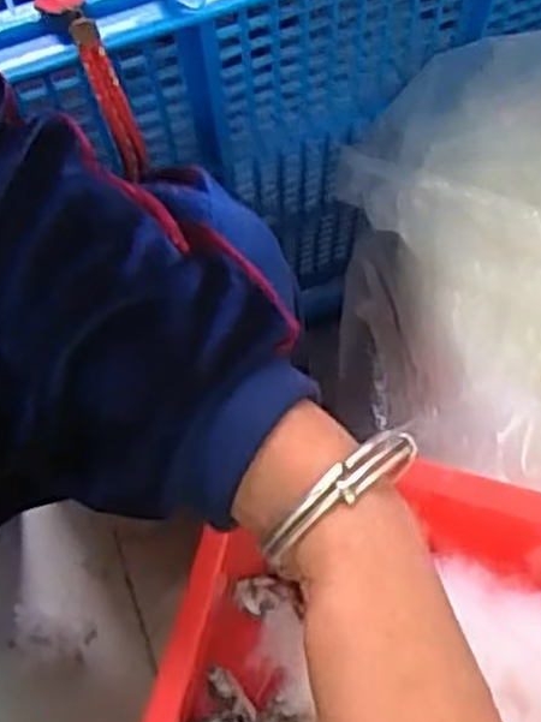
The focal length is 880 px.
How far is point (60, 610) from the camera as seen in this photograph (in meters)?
0.832

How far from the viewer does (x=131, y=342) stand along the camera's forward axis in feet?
1.071

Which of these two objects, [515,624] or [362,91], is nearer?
[515,624]

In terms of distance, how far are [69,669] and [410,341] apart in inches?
18.72

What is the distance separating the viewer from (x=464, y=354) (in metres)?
0.524

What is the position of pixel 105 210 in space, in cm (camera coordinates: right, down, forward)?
(-6.6, -6.1, 34.9)

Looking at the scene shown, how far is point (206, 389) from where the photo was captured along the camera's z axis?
0.319 m

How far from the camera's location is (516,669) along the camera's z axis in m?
0.414

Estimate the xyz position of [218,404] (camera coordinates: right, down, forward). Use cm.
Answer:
(-1.8, 1.4, 31.9)

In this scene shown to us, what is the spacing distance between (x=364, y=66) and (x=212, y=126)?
10.2 cm

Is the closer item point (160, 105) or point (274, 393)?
point (274, 393)

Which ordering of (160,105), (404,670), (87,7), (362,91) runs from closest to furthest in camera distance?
(404,670) < (87,7) < (160,105) < (362,91)

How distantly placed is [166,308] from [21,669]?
1.973 ft

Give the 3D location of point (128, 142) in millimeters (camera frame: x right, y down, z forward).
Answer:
(-70, -108, 422)

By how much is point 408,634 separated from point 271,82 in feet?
1.105

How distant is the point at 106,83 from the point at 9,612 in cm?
58.0

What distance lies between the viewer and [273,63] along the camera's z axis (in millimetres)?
490

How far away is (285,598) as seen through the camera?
19.65 inches

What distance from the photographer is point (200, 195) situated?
41.9cm

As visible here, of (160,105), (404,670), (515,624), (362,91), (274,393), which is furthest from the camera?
(362,91)

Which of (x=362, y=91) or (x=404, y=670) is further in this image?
(x=362, y=91)

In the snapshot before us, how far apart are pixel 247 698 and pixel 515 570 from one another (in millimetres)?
152

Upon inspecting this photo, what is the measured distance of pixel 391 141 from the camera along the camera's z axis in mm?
544
